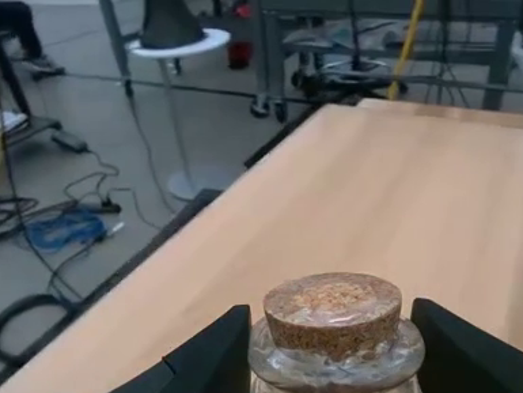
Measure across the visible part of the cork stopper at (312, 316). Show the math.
True size ≈ 2.6 cm
Endpoints: (266, 316), (398, 316)
Size in the image = 398 - 266 = 132 px
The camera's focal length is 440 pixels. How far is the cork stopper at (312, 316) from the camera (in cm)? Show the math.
Distance = focal length × true size / size in the image = 440 × 2.6 / 132 = 8.7 cm
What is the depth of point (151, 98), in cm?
323.7
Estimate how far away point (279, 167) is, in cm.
34.3
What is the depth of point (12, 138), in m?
2.50
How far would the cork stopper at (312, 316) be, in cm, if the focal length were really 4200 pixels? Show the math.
Distance = focal length × true size / size in the image = 4200 × 2.6 / 132 = 82.7 cm
